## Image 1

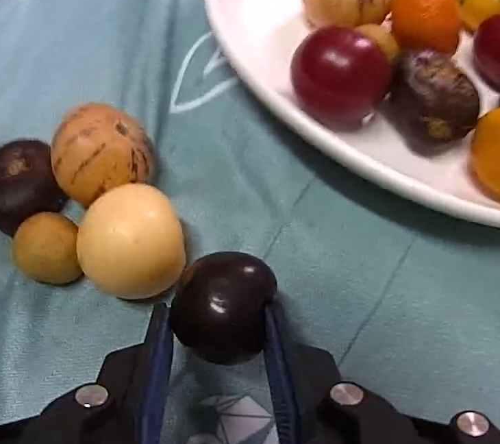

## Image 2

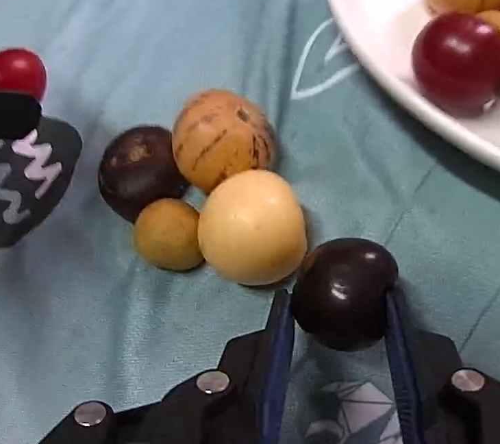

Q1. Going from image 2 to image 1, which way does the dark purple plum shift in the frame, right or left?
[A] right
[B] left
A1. B

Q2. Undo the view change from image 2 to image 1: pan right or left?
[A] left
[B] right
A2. A

